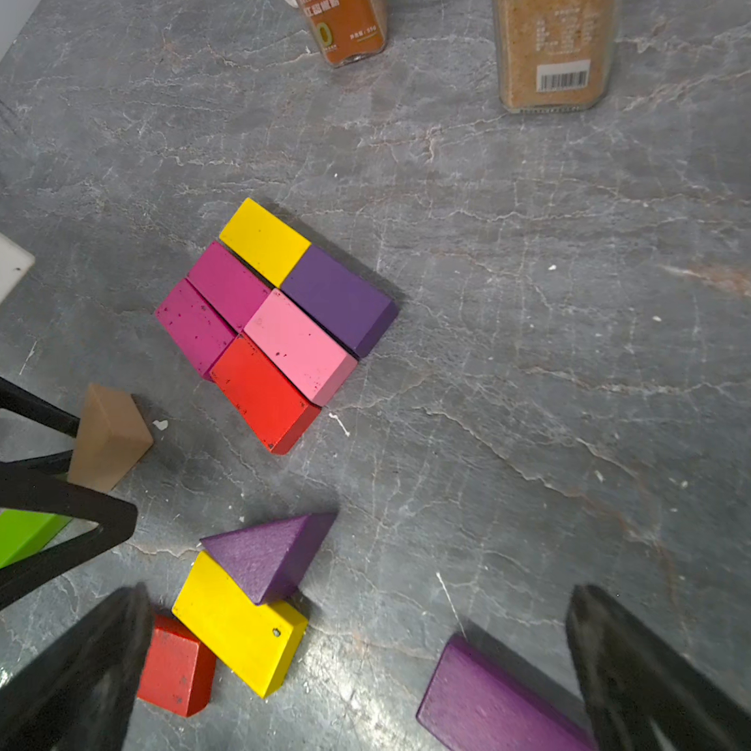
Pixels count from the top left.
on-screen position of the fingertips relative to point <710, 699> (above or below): Above.
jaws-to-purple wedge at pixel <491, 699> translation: Right by 46mm; down by 82mm; forward by 26mm.
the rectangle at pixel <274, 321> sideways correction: Left by 47mm.
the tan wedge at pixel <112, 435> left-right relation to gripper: Left.
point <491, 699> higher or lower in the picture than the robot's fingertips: Lower.
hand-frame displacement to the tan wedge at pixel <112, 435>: Left by 135mm; down by 53mm; forward by 131mm.
